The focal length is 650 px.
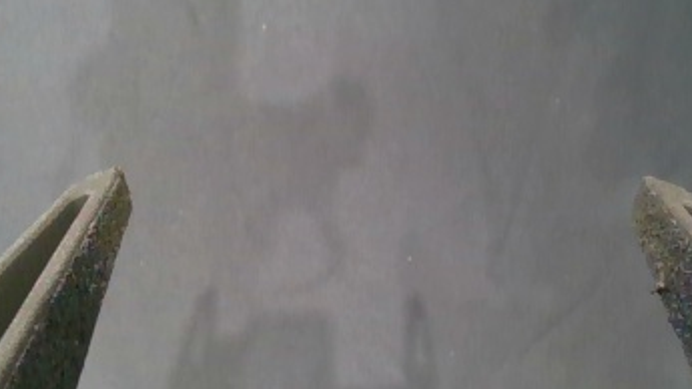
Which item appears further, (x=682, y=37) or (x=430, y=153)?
(x=682, y=37)

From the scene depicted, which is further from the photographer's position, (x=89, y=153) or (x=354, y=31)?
(x=354, y=31)

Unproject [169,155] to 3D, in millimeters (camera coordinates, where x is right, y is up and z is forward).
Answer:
(-92, 20, 338)

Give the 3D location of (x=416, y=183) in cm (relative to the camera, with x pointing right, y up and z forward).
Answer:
(3.7, 0.6, 35.1)

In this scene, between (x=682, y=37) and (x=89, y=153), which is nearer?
(x=89, y=153)

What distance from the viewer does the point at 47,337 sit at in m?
0.086

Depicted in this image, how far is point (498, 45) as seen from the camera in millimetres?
368

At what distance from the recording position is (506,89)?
0.365m

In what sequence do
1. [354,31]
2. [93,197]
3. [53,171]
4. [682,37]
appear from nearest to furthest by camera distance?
1. [93,197]
2. [53,171]
3. [354,31]
4. [682,37]

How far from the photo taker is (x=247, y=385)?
1.071ft

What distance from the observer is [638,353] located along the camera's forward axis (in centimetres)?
35.2

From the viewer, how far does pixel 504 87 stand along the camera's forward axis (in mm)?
365

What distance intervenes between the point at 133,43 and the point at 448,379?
24.3 centimetres

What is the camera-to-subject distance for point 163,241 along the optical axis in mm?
331

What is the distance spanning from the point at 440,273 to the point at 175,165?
0.150 metres

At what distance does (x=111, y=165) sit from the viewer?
13.10 inches

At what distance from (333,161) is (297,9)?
0.283ft

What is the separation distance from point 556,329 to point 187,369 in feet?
0.639

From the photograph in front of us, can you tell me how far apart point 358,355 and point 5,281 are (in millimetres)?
262

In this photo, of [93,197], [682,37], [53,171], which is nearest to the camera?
[93,197]

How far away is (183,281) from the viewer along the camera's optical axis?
12.99 inches

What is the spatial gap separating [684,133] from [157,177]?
0.963 ft

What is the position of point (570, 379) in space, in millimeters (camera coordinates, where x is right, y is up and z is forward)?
(119, -99, 346)
